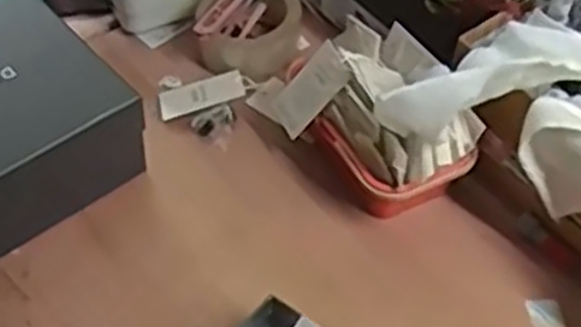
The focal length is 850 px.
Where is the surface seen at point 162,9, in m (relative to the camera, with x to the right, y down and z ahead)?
(-0.127, -0.154, 0.840)

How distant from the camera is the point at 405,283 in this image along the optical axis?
2.310 feet

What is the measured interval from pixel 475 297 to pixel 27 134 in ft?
1.235

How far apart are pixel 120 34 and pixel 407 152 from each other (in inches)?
13.88

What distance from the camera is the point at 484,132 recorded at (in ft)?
2.231

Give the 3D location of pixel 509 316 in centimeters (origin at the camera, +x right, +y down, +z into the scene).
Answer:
(16.7, 11.9, 68.4)

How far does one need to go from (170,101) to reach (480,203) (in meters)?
0.291

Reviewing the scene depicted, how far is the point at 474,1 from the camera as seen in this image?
2.325ft

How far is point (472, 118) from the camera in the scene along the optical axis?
67.0cm

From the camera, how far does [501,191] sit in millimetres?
721

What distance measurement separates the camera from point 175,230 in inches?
28.51

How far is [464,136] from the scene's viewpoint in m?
0.669

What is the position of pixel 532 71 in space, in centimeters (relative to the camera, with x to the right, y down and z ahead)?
(16.7, -6.4, 62.5)

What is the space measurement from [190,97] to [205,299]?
0.217 m

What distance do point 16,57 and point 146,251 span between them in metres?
0.197

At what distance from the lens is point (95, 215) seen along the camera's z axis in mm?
719

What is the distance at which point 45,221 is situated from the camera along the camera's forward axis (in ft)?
2.267
